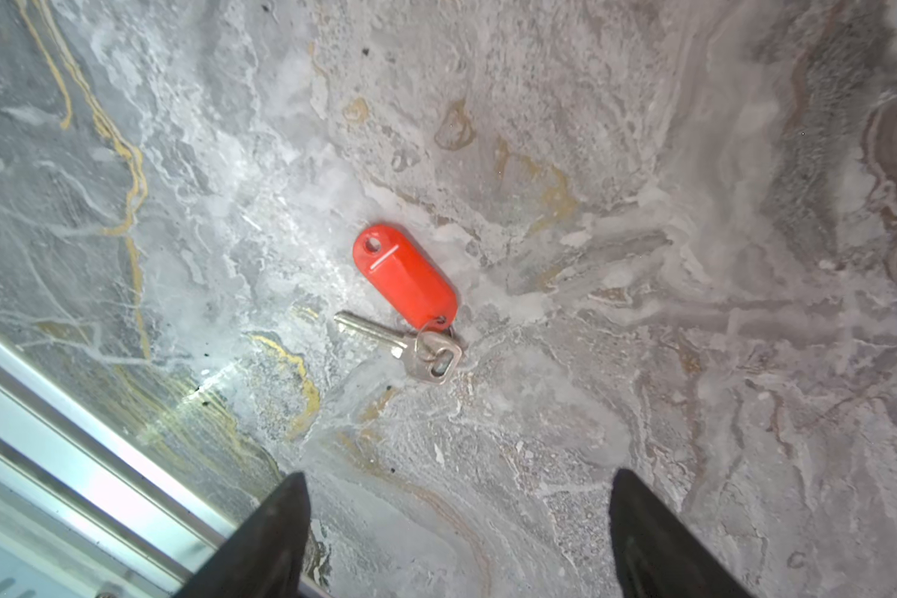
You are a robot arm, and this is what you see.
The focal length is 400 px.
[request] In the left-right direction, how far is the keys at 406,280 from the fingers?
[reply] left by 2 centimetres
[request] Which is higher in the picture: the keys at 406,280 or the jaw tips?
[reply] the keys at 406,280
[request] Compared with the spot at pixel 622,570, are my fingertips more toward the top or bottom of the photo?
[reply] top
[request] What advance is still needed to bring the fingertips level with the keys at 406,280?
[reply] 7 centimetres
